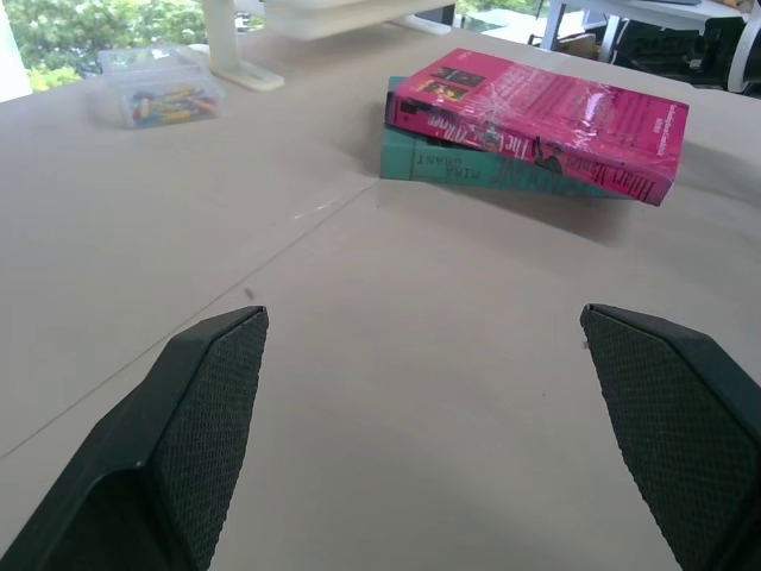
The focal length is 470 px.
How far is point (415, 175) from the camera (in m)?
0.365
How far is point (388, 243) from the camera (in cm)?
30.7
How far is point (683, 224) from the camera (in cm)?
35.9
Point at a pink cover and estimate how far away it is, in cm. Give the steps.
Location: (611, 137)
Endpoints: (399, 86), (679, 156)
Apparent size = √((679 − 399)² + (156 − 86)²) = 289 px
True size ≈ 21.7 cm
Distance = focal length × true size / apparent size = 470 × 21.7 / 289 = 35.3 cm
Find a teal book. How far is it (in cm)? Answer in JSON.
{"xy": [410, 155], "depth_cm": 35.7}
